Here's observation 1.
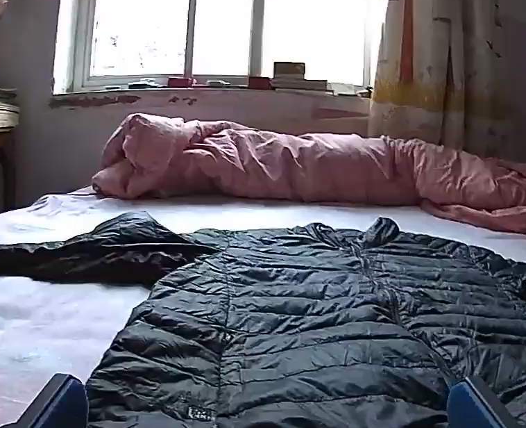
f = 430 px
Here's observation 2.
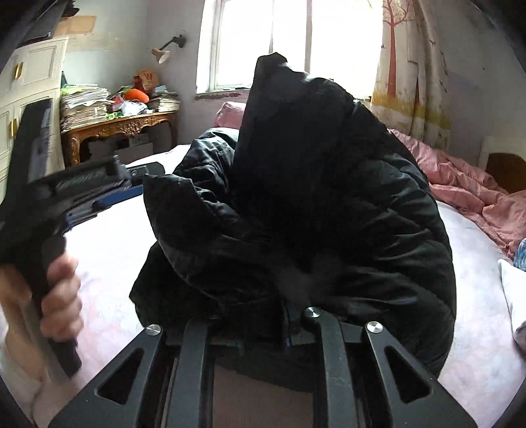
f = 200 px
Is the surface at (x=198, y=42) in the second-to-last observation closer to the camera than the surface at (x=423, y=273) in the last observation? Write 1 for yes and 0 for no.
0

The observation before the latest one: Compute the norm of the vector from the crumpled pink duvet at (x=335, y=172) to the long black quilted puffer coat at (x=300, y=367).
0.99 m.

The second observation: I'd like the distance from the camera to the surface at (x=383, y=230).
0.11 m.

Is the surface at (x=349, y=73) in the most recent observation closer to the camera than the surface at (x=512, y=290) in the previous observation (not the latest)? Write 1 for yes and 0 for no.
0

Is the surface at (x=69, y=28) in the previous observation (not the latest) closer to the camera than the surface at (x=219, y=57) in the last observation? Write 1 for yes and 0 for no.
0

